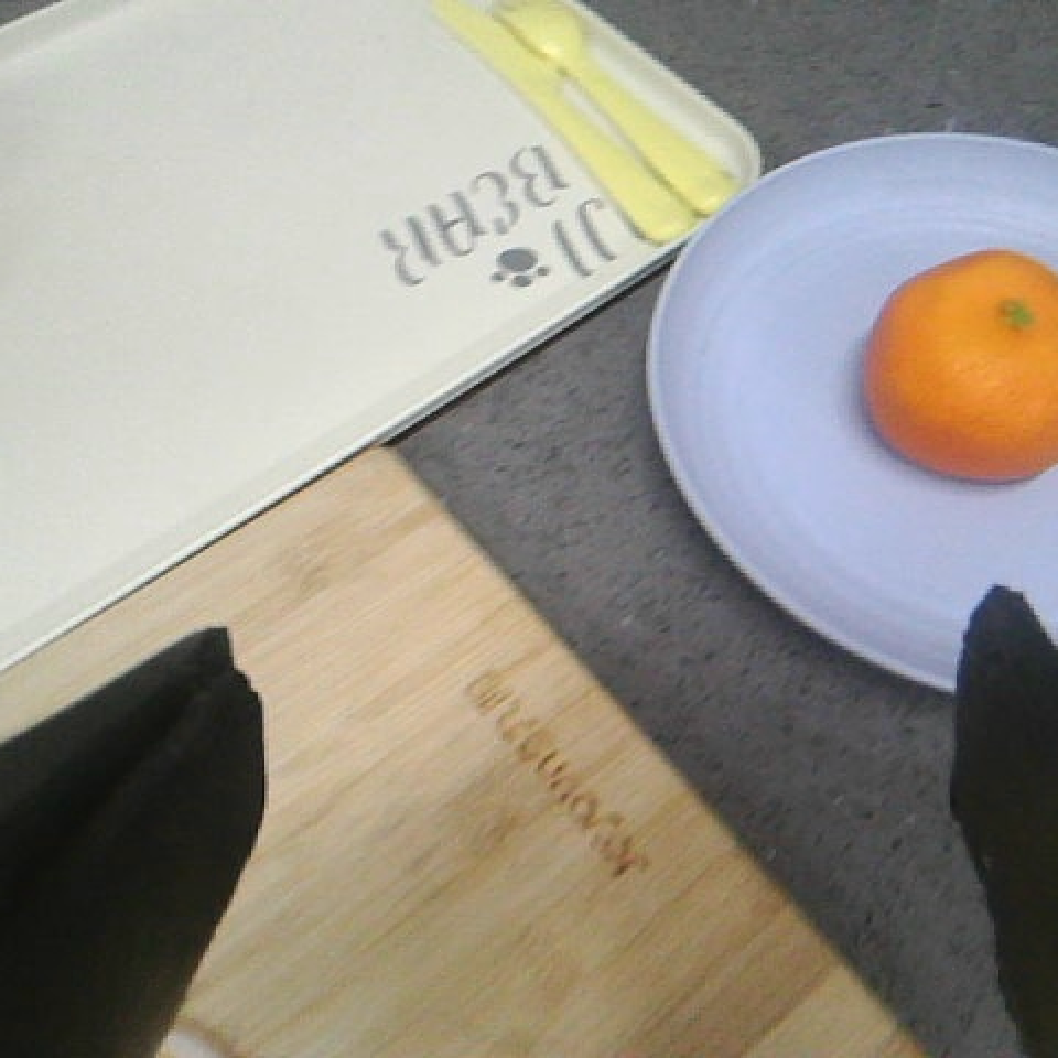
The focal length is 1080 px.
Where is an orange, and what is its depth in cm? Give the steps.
Location: (990, 364)
Edge pixels: (935, 471), (1039, 262)
Size in pixels = √((1039 − 935)² + (471 − 262)²) = 233 px
True size ≈ 7.1 cm
Depth = focal length × true size ÷ size in pixels = 1080 × 7.1 ÷ 233 = 32.9 cm
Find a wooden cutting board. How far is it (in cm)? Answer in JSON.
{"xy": [486, 876], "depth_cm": 28.1}
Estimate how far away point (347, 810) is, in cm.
29.0
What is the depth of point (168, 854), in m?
0.086
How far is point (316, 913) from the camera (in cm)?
27.6
